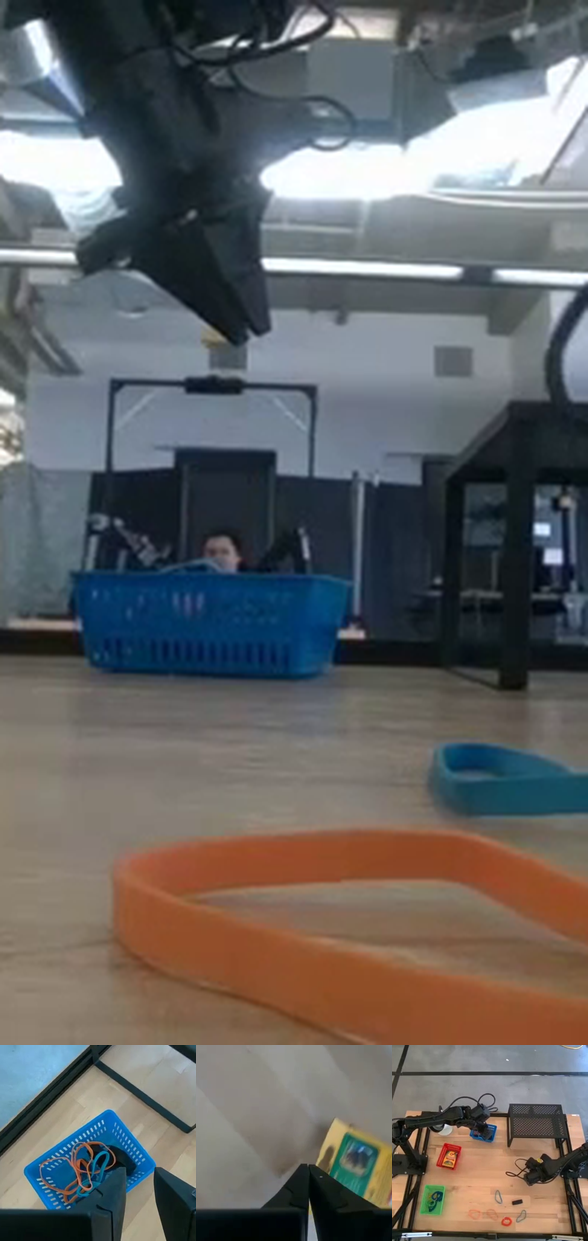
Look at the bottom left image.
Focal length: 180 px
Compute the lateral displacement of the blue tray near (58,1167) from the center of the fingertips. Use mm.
118 mm to the left
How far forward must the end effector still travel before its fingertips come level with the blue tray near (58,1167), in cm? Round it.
17 cm
